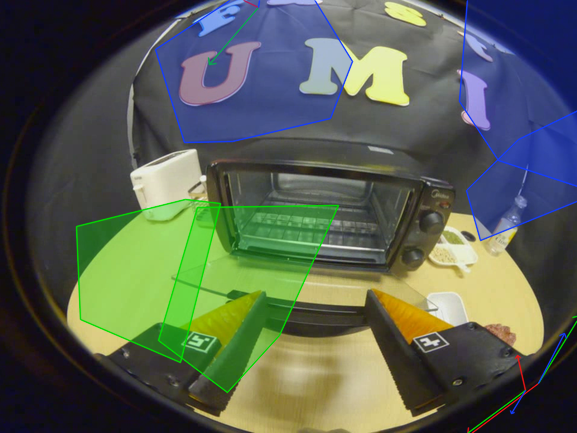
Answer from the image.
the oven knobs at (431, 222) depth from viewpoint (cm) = 20
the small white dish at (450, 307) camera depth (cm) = 18
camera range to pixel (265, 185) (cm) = 42
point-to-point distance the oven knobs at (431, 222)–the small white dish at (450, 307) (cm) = 17
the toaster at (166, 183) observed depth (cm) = 42
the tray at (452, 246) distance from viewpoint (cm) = 32
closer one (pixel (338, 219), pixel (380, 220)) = pixel (380, 220)
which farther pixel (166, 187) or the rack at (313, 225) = pixel (166, 187)
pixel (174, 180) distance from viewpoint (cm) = 45
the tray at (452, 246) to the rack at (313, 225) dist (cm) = 33
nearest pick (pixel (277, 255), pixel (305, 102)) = pixel (277, 255)
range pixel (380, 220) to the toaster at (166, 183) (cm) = 51
